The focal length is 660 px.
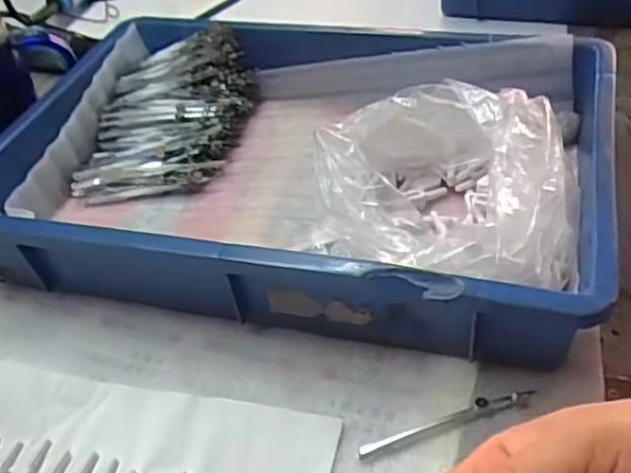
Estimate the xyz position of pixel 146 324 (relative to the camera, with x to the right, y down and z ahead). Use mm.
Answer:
(-115, 60, 455)

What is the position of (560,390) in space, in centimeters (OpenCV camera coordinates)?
(14.1, 8.9, 37.3)

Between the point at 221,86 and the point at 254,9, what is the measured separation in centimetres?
31.1

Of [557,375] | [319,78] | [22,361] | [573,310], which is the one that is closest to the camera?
[573,310]

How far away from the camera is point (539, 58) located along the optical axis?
52.8 cm

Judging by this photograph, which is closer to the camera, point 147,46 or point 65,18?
point 147,46

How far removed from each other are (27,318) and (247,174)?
7.88 inches

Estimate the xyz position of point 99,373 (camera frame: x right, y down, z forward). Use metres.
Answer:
(-0.138, 0.088, 0.428)

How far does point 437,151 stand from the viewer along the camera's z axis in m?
0.496

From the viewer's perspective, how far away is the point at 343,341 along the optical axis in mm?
418

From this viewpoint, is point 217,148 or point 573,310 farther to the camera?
point 217,148

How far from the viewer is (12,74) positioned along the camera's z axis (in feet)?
1.941

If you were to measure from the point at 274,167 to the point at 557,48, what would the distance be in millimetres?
244

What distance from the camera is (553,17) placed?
0.703m

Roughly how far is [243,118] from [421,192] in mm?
208

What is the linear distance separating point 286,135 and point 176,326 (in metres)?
0.225

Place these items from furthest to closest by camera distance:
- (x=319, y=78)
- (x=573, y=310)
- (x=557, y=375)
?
(x=319, y=78) > (x=557, y=375) > (x=573, y=310)

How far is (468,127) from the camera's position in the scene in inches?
19.01

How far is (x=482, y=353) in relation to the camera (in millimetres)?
387

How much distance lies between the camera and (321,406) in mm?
384

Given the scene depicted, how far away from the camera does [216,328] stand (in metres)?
0.440

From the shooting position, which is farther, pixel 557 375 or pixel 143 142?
pixel 143 142

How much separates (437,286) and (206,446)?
0.157 m
